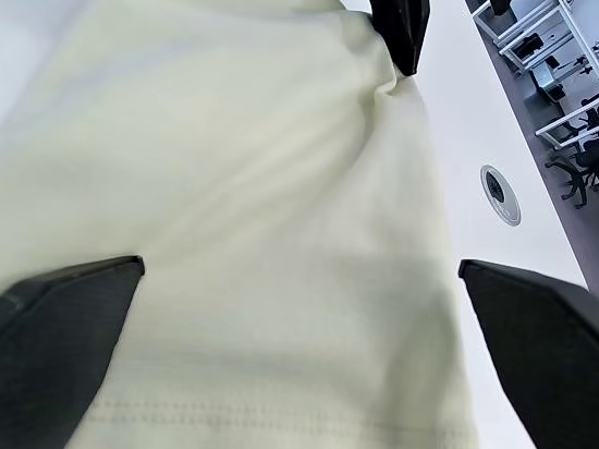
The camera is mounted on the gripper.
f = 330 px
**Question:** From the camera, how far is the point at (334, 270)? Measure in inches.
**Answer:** 4

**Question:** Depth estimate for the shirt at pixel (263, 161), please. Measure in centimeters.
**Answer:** 12

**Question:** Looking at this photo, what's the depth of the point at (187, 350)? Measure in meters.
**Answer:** 0.09

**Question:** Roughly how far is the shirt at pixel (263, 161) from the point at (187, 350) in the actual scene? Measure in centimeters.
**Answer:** 7

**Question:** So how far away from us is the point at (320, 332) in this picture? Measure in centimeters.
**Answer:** 10

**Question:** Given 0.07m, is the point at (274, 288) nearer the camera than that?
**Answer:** No.

